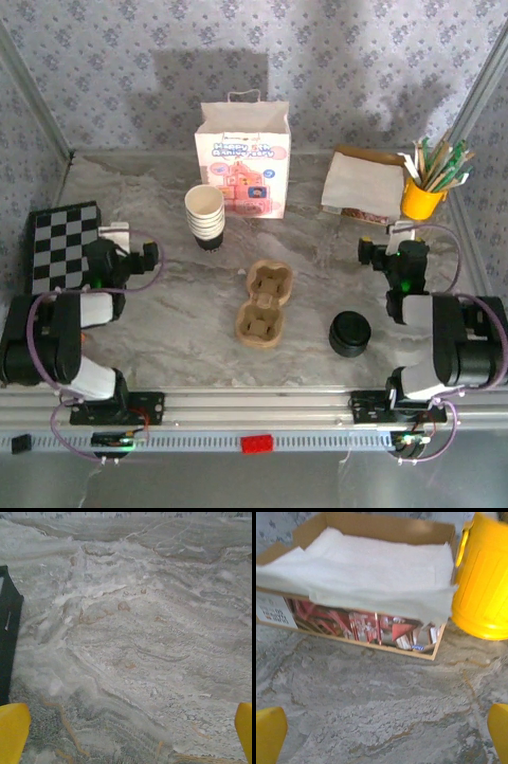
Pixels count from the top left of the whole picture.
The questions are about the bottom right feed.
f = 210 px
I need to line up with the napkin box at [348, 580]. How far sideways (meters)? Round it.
Left 0.04 m.
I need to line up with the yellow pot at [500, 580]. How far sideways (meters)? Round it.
Right 0.10 m.
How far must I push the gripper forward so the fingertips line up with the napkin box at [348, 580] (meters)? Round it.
0.18 m.
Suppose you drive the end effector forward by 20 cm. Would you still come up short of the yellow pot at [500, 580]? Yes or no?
No.
